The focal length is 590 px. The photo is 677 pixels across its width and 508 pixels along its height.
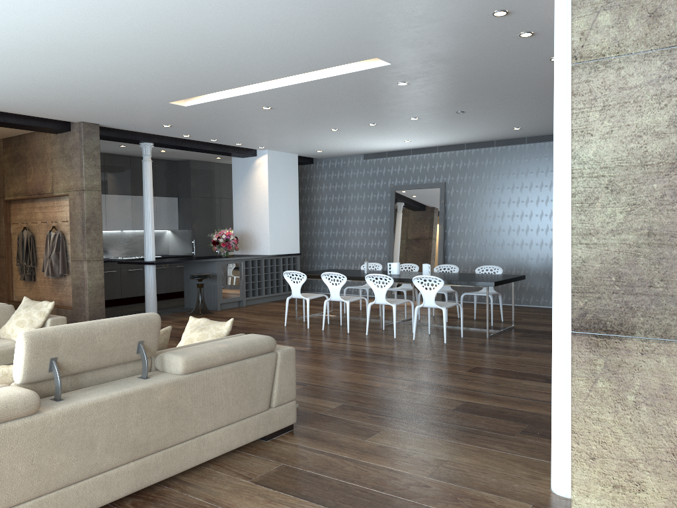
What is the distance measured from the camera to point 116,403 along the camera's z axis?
2.97 metres

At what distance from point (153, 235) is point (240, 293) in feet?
6.56

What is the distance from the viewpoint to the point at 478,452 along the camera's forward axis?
366cm

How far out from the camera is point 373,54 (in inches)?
210

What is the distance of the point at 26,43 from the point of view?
16.0ft

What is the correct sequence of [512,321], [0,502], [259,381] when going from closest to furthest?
[0,502] → [259,381] → [512,321]

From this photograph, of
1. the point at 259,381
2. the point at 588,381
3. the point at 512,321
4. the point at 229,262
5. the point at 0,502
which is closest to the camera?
the point at 588,381

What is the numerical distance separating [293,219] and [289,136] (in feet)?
8.37

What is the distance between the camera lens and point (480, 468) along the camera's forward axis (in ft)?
11.2

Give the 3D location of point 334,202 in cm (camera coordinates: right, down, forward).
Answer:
(-9, -113, 1281)

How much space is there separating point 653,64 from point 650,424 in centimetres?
126

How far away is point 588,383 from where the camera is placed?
2198 mm

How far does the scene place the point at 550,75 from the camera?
20.2 feet

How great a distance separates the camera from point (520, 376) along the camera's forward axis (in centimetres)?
554

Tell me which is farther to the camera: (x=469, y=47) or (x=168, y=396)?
(x=469, y=47)

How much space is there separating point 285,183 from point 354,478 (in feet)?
29.8

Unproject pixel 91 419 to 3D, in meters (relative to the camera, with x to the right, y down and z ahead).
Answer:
(-1.20, 0.80, 2.86)

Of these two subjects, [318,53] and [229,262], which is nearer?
[318,53]

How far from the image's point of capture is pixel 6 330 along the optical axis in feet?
18.7

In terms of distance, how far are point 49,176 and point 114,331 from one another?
22.1ft

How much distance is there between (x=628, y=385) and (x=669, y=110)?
974 mm

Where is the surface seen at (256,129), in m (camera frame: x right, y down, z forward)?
(-1.28, -1.95, 9.20)
